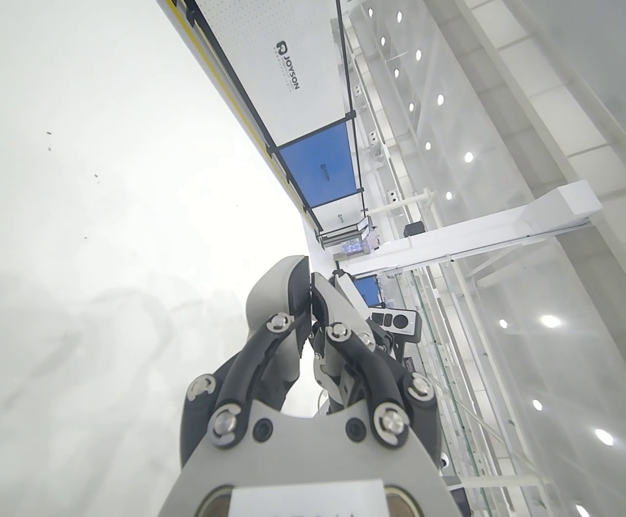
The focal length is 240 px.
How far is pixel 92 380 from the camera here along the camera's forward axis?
0.126 meters

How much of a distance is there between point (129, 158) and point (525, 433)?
5943mm

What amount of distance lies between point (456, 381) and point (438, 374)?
0.368m

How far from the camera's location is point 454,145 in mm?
4072

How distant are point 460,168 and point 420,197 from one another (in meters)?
0.813

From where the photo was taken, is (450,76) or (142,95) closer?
(142,95)

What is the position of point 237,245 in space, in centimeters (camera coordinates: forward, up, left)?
(32.3, 4.2, 10.7)

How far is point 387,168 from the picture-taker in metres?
4.944

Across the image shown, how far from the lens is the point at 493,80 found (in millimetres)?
3303

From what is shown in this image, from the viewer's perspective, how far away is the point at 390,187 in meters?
4.944

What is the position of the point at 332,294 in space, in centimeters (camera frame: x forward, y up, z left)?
(11.3, -1.1, -1.2)

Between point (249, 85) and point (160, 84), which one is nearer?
point (160, 84)

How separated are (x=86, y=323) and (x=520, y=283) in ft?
16.295

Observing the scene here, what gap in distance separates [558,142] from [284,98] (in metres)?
3.339

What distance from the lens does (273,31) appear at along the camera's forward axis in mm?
1609

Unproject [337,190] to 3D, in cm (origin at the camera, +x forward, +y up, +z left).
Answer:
(342.0, 130.1, -43.2)

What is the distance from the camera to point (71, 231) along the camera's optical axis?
135 millimetres

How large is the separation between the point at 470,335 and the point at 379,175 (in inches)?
155.64

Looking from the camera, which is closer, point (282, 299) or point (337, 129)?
point (282, 299)

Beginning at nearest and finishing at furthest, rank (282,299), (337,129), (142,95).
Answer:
(282,299) < (142,95) < (337,129)

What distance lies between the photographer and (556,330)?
301.7cm

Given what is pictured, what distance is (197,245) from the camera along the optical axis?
0.241 meters

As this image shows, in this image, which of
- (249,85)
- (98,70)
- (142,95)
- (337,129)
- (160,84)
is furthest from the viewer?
(337,129)
